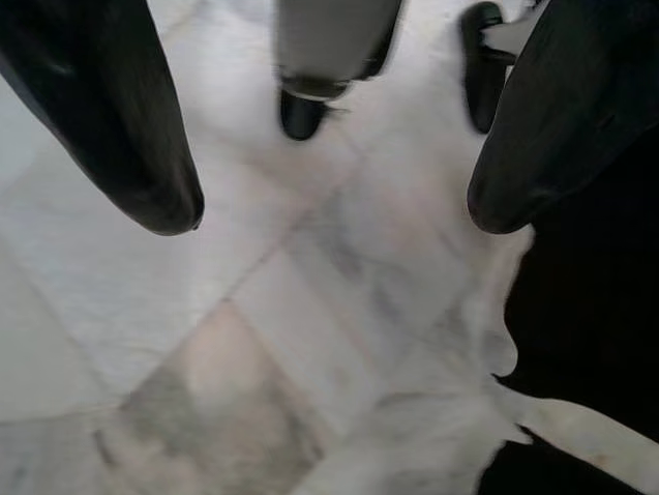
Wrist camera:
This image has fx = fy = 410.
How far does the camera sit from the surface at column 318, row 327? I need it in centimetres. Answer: Around 64.1 cm
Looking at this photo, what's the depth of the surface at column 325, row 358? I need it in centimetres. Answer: Around 64.9 cm
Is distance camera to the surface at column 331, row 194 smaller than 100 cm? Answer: Yes
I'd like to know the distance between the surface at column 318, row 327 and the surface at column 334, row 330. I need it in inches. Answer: Around 1.1 in
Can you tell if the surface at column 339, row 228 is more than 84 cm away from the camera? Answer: No
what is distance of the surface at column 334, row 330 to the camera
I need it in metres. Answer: Around 0.646 m
